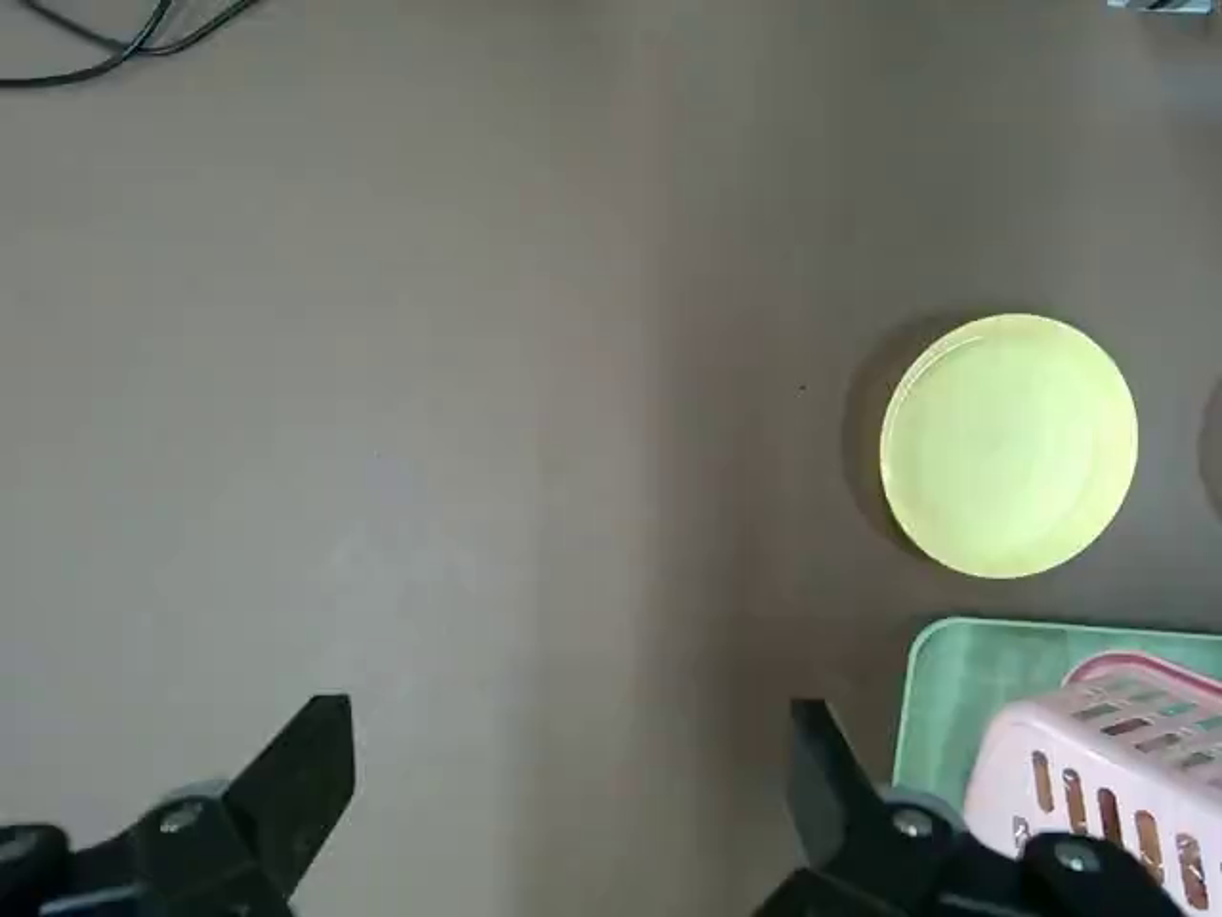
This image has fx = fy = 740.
Would the yellow plate near <1007, 449> sit on the left once the photo is rotated through 180 degrees?
Answer:
Yes.
Assuming grippers parked at each side edge of the image and the closer one picks things up, will the right gripper pick up the green tray near <969, 667>?
Answer:
Yes.
